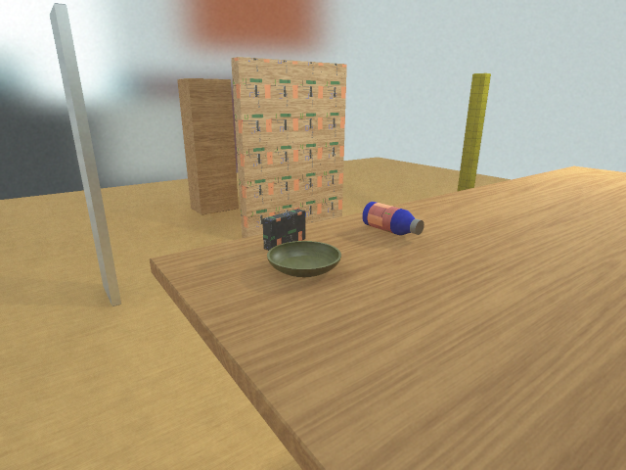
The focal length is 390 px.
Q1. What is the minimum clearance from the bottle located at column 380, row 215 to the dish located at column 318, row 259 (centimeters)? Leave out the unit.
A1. 16.8

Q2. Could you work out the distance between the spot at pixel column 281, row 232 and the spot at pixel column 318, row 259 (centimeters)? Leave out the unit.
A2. 9.7

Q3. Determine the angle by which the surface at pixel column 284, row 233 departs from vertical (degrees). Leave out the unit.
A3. 0

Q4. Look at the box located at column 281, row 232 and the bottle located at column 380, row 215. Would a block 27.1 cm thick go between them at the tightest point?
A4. no

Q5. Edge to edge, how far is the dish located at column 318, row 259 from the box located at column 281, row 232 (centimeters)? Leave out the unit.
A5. 2.8

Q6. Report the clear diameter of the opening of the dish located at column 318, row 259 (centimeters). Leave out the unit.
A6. 11.6

